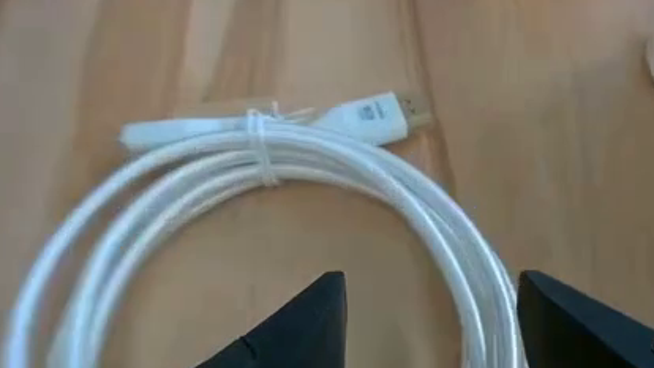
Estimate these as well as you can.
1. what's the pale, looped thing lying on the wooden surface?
it's a coiled white cable with what looks like an hdmi plug.
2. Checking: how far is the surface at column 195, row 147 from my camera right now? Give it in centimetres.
18.2 cm
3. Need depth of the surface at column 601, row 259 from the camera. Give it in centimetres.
15.0 cm
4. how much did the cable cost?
can't tell from the photo
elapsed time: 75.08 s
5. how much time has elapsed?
75.08 s
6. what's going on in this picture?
a coiled white cable tied together lies on a wooden surface, with dark gripper fingers poking in from the bottom.
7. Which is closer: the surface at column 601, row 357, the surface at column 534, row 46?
The surface at column 601, row 357
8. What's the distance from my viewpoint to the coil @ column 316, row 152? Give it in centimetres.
17.5 cm
